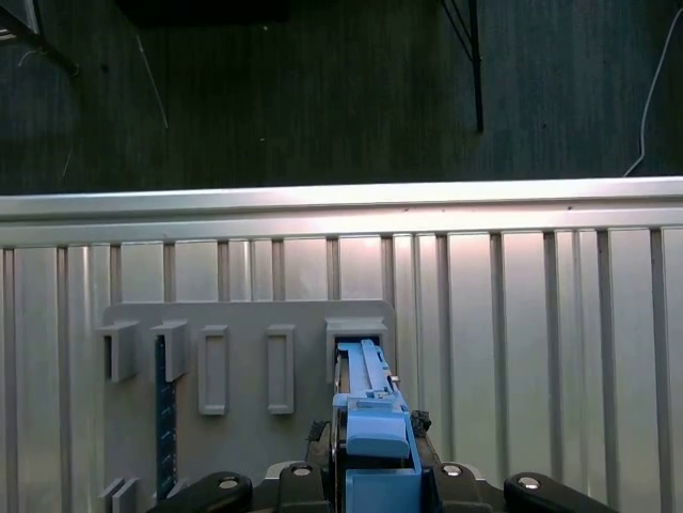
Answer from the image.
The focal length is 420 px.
Is distance camera to the surface at (158, 468) smaller than 0.13 m?
no
Is distance camera to the surface at (592, 263) smaller than 0.17 m?
no
Is distance camera to the surface at (456, 118) smaller than 2 m?
yes
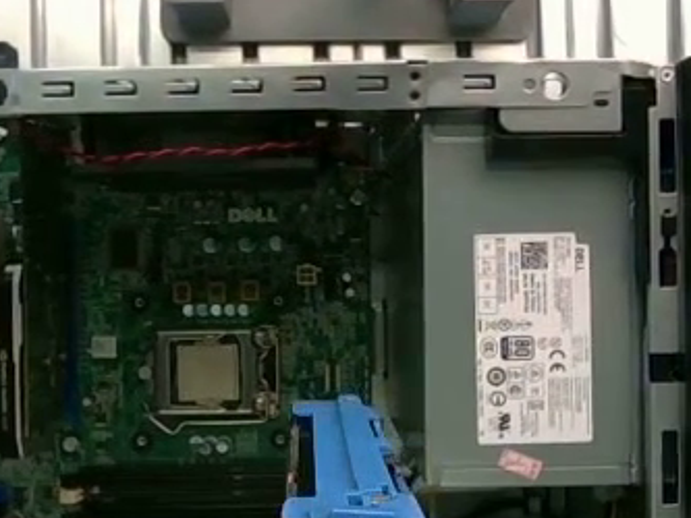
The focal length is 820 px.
Is distance camera to the surface at (90, 347) smaller than 0.6 m?
yes
Is distance camera to the surface at (619, 135) smaller than 0.19 m?
no
Is distance camera to the surface at (499, 438) smaller than 0.7 m?
yes
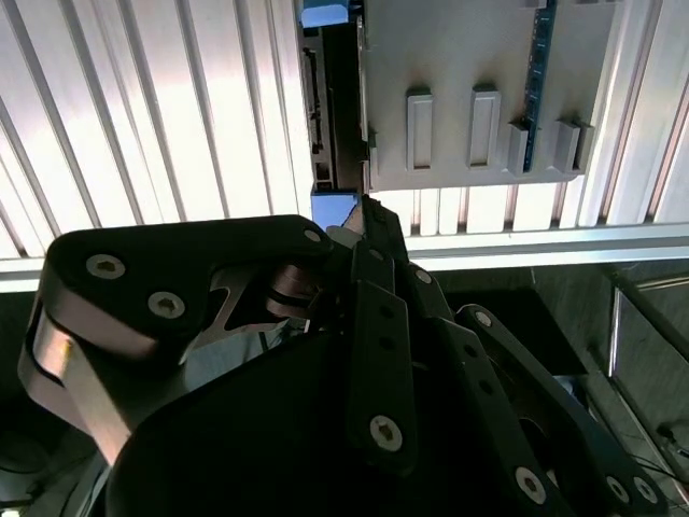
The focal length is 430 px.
Is distance camera to the surface at (678, 366) smaller than 3 m?
yes
Is distance camera to the surface at (138, 276) smaller than 0.042 m?
no
Is distance camera to the surface at (202, 283) smaller than 0.04 m?
no
